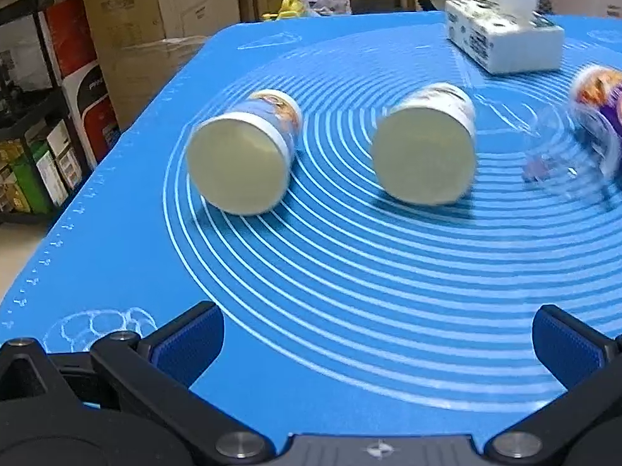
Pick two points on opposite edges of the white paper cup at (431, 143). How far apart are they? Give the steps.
Physical span ≈ 6.5 cm
Endpoints: (370, 146), (474, 142)
Span in the image = sqrt((474 - 370)^2 + (146 - 142)^2) = 104 px
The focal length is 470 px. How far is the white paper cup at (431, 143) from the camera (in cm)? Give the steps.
Distance = focal length * physical span / span in the image = 470 * 6.5 / 104 = 29.4 cm
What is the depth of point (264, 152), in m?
0.28
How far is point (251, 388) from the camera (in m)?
0.20
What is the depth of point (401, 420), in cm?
18.9
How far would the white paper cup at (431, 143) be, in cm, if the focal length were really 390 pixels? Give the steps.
Distance = focal length * physical span / span in the image = 390 * 6.5 / 104 = 24.4 cm
